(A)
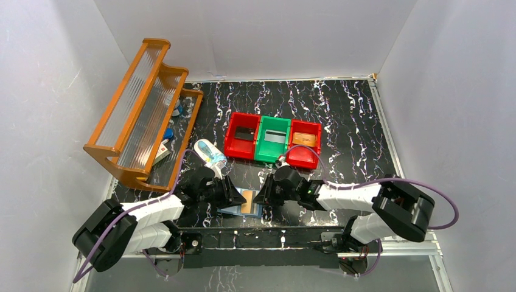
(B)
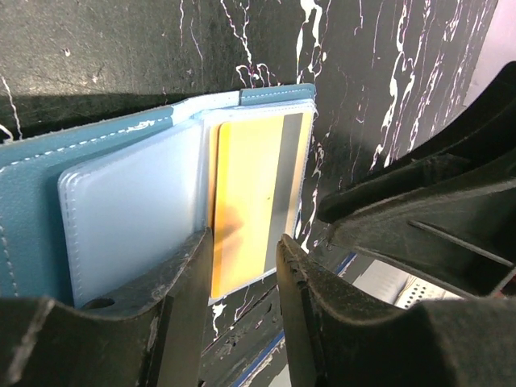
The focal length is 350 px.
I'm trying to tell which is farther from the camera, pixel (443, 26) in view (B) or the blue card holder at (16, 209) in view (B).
pixel (443, 26) in view (B)
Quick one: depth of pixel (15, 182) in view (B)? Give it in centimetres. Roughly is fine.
8
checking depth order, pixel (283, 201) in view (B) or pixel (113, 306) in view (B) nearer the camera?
pixel (113, 306) in view (B)
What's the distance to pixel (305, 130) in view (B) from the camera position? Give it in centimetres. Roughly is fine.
17
